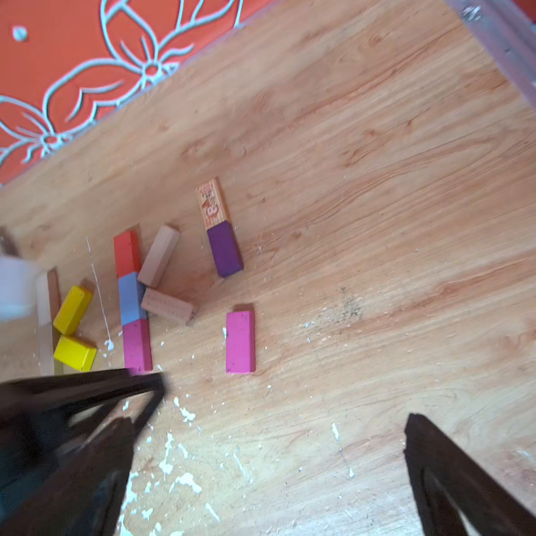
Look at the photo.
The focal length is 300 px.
Question: Scanning the photo from right to left, which object comes up first: the purple block near (226, 249) or the red block near (126, 253)?
A: the red block
B: the purple block
Answer: B

Question: If the purple block near (226, 249) tows the red block near (126, 253) behind it, which way is the pair heading in the image, left or right?
A: right
B: left
Answer: A

Question: Which edge of the photo, right or left, is the blue block near (132, 300) nearer to?
A: right
B: left
Answer: B

